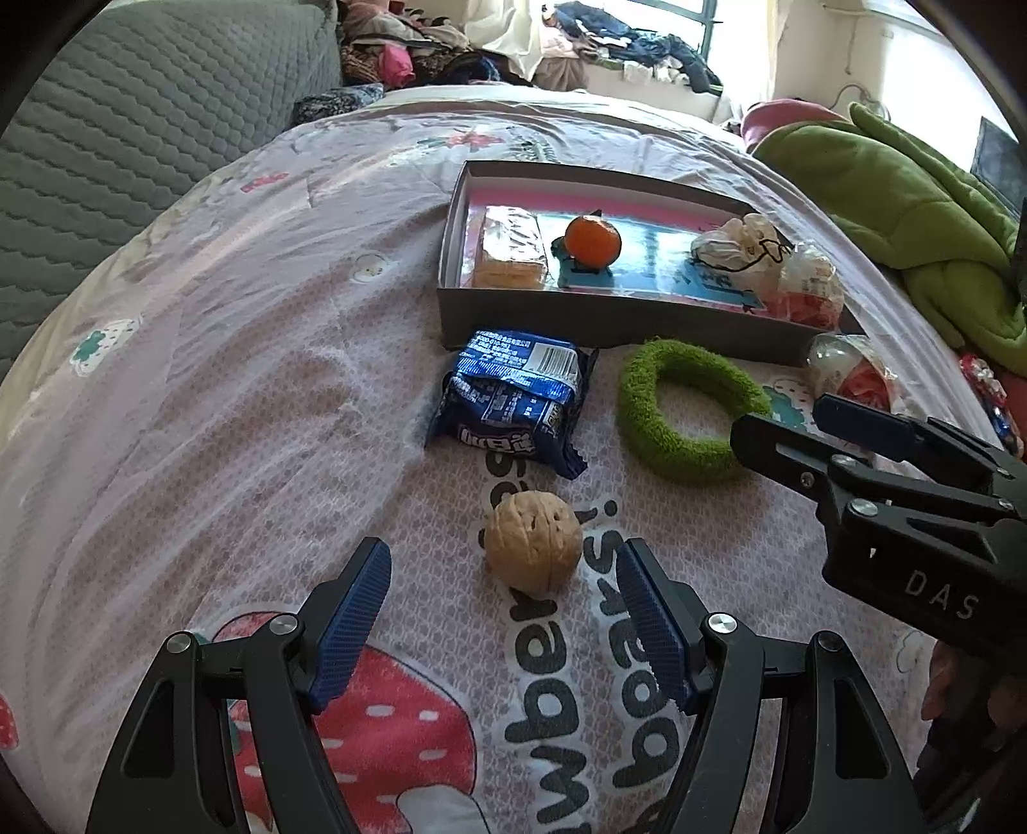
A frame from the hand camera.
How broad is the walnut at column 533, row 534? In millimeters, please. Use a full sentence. From the image, the width of the walnut at column 533, row 534 is estimated at 31 mm.
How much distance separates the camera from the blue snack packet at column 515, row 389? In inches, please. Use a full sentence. The z-distance from the camera to the blue snack packet at column 515, row 389 is 5.9 in.
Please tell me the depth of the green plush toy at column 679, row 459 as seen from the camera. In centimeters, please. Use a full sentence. Seen from the camera, the green plush toy at column 679, row 459 lies at a depth of 14.1 cm.
